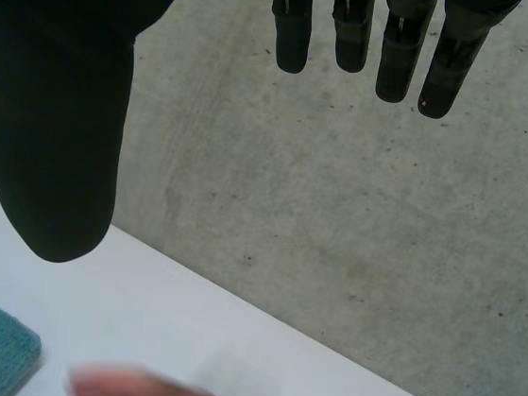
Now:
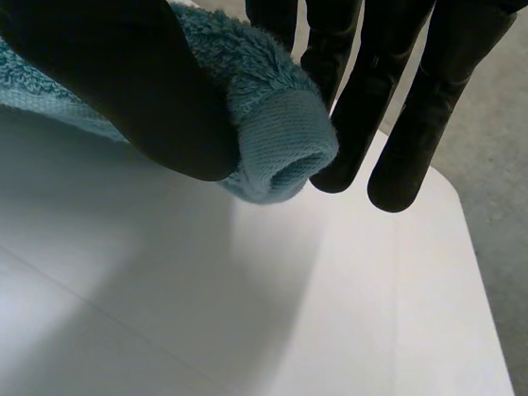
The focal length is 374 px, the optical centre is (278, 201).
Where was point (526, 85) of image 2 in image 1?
[479, 320]
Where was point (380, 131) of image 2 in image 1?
[361, 367]
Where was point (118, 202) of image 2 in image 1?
out of view
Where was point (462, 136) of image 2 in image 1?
[436, 366]
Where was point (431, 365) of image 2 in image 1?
out of view
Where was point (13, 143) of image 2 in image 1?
out of view
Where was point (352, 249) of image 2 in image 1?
out of view
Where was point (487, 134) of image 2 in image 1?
[459, 363]
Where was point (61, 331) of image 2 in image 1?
out of view
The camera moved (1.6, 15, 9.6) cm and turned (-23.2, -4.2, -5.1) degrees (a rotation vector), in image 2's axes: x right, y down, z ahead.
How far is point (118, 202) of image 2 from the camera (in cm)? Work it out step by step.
Match in image 1: out of view, so can't triangulate
Estimated depth ~ 23.6 cm
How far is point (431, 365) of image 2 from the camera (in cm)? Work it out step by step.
Match in image 1: out of view, so can't triangulate
Estimated depth ~ 27.9 cm
